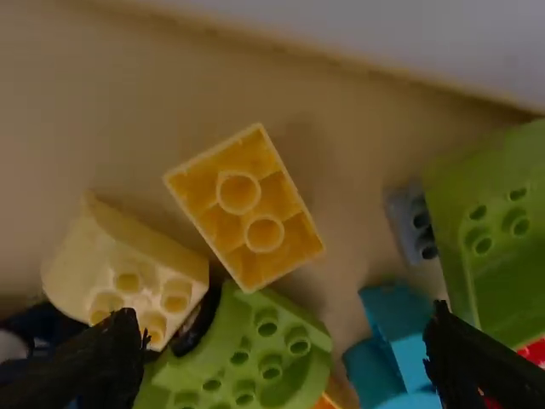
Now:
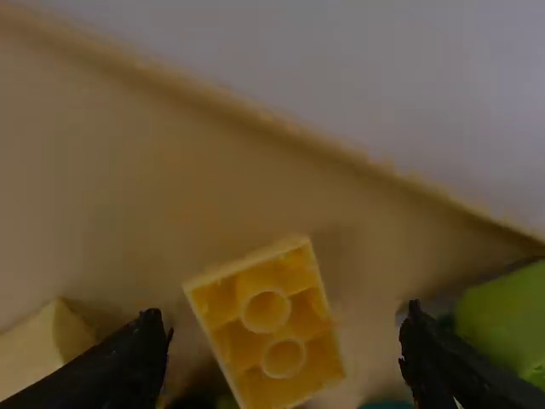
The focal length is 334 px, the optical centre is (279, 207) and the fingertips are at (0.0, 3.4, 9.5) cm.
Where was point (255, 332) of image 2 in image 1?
[232, 213]
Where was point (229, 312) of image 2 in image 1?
[209, 198]
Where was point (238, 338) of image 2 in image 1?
[223, 220]
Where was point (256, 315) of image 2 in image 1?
[233, 199]
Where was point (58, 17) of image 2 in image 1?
out of view
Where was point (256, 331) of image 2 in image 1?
[233, 212]
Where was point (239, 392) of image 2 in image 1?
[231, 266]
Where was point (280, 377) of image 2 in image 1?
[263, 251]
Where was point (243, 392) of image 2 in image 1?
[234, 266]
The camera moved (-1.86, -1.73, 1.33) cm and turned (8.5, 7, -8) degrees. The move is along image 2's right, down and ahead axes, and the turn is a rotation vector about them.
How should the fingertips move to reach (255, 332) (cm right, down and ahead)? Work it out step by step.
In image 1: (232, 213)
Lens distortion: small
Without the rotation = (232, 213) rotated by (-8.5, -7, 8) degrees = (185, 254)
Shift in y = 254 - 332 = -78 px
Pixels from centre = 254 - 207 = 47 px
Depth = (focal length * move down - pixels from centre * move ahead) / shift = (334 * (-1.73) - 47 * 1.33) / (-78) = (-577.82 - 62.51) / (-78) = -640.33 / (-78) = 8.2 cm
Right of the camera = (x - centre x) * depth / focal length = (255 - 279) * 8.2 / 334 = -0.6 cm
Down from the camera = (y - centre y) * depth / focal length = (332 - 207) * 8.2 / 334 = 3.1 cm
From the fingertips = (right, down, depth) - fingertips = (-0.6, 3.1, 8.2) - (0.0, 3.4, 9.5) = (-0.6, -0.3, -1.3) cm
Between the fingers? yes
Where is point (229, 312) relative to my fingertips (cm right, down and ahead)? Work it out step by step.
In image 1: (209, 198)
Lens distortion: small
Without the rotation = (209, 198) rotated by (-8.5, -7, 8) degrees = (163, 235)
Shift in y = 235 - 312 = -77 px
Pixels from centre = 235 - 207 = 28 px
Depth = (focal length * move down - pixels from centre * move ahead) / shift = (334 * (-1.73) - 28 * 1.33) / (-77) = (-577.82 - 37.24) / (-77) = -615.06 / (-77) = 8.0 cm
Right of the camera = (x - centre x) * depth / focal length = (229 - 279) * 8.0 / 334 = -1.2 cm
Down from the camera = (y - centre y) * depth / focal length = (312 - 207) * 8.0 / 334 = 2.5 cm
From the fingertips = (right, down, depth) - fingertips = (-1.2, 2.5, 8.0) - (0.0, 3.4, 9.5) = (-1.2, -0.9, -1.5) cm
Between the fingers? maybe
